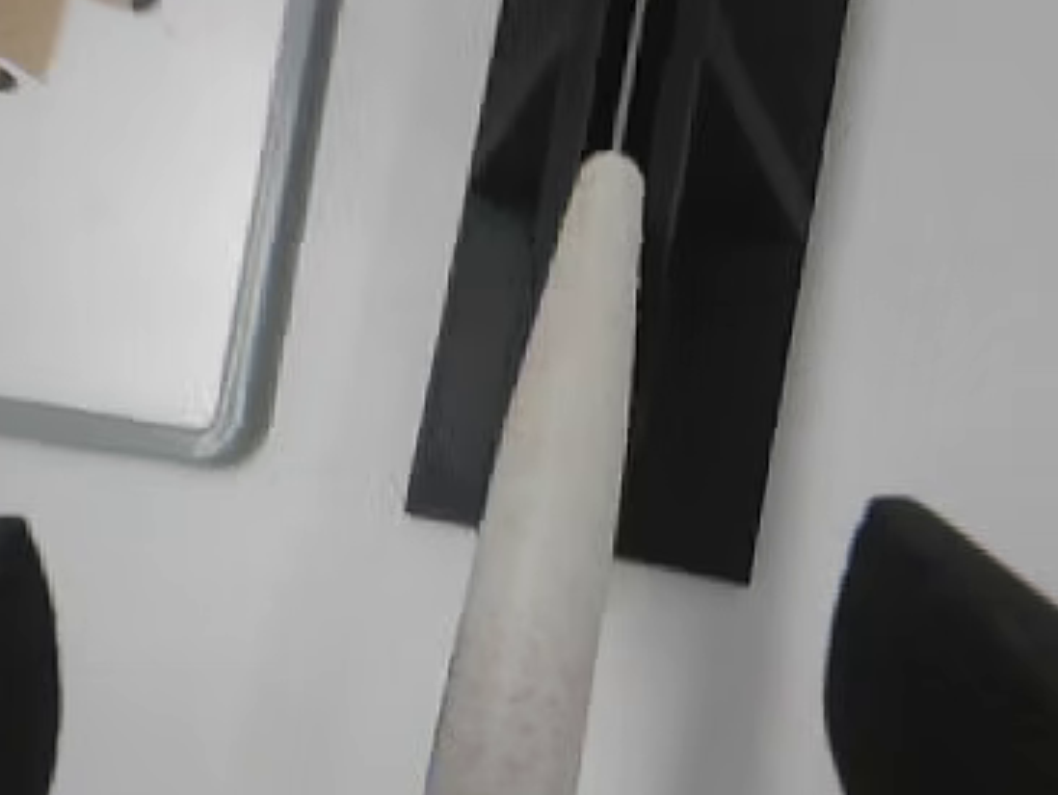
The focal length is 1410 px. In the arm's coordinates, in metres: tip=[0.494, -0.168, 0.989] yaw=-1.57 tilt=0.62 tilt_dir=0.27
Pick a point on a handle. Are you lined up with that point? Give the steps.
Handle: pixel (530, 675)
Where the gripper would land, going straight down: (528, 606)
Gap right in the image ≈ 0.000 m
Gap up in the image ≈ -0.009 m
Image right, in the arm's axes = (cos(yaw), sin(yaw)) = (cos(-1.57), sin(-1.57)) = (0.001, -1.000)
Image up, in the arm's axes = (-sin(yaw), cos(yaw)) = (1.000, 0.001)
Move = gap right × image right + gap up × image up = 0.000 × (0.001, -1.000) + (-0.009) × (1.000, 0.001) = (-0.009, 0.000) m
Goal = tip + move = (0.494, -0.168) + (-0.009, 0.000) = (0.485, -0.168) m
Distance to move = √((-0.009)² + 0.000²) = 0.009 m
Lined up (within 0.02 m)? 0.009 < 0.02, so yes
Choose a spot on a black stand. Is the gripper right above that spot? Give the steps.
Black stand: pixel (747, 122)
Where the gripper would land, going straight down: (528, 606)
Gap right in the image ≈ 0.033 m
Gap up in the image ≈ 0.083 m
Image right, in the arm's axes = (cos(yaw), sin(yaw)) = (cos(-1.57), sin(-1.57)) = (0.001, -1.000)
Image up, in the arm's axes = (-sin(yaw), cos(yaw)) = (1.000, 0.001)
Move = gap right × image right + gap up × image up = 0.033 × (0.001, -1.000) + 0.083 × (1.000, 0.001) = (0.083, -0.033) m
Goal = tip + move = (0.494, -0.168) + (0.083, -0.033) = (0.577, -0.201) m
Distance to move = √(0.083² + (-0.033)²) = 0.089 m
Lined up (within 0.02 m)? 0.089 ≥ 0.02, so no
